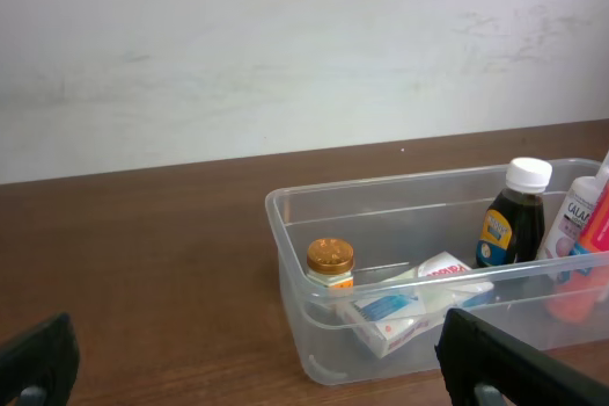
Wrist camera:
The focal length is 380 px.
fingertip-to-white bottle at (578,204) distance ... 35.3 centimetres
tool tip to the dark bottle at (511,237) along axis ... 20.7 centimetres
fingertip distance (the white cap at (529,169)) ... 31.2 centimetres
